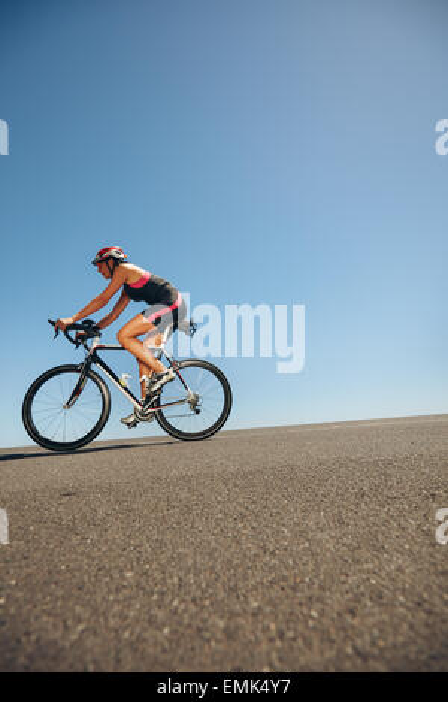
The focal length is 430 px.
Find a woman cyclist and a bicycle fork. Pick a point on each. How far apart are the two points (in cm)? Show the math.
Woman cyclist: pixel (139, 323), depth ~ 321.5 cm
Bicycle fork: pixel (78, 384), depth ~ 323.0 cm
Offset in the image plane ~ 65.2 cm
Depth offset = 323.0 - 321.5 = 1.5 cm
Total distance = sqrt(offset in the image plane**2 + depth offset**2) = sqrt(65.2**2 + 1.5**2) = 65.2 cm
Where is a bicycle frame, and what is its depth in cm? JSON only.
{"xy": [115, 378], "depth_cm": 327.3}
